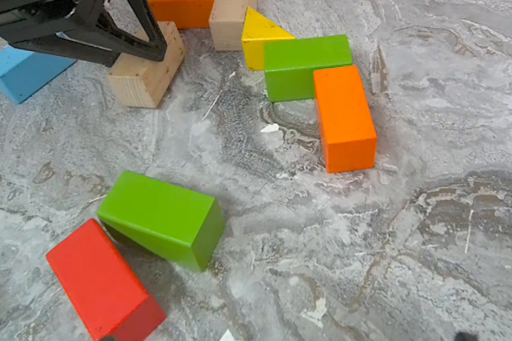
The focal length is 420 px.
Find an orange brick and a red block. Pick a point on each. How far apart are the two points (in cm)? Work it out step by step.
Orange brick: pixel (347, 126), depth ≈ 24.9 cm
Red block: pixel (118, 309), depth ≈ 19.5 cm
Offset across the image ≈ 13.8 cm
Depth offset = 24.9 - 19.5 = 5.4 cm
Straight-line distance = sqrt(offset across the image^2 + depth offset^2) = sqrt(13.8^2 + 5.4^2) = 14.8 cm
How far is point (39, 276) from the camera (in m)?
0.239
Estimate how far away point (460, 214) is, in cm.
23.8
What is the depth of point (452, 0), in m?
0.365
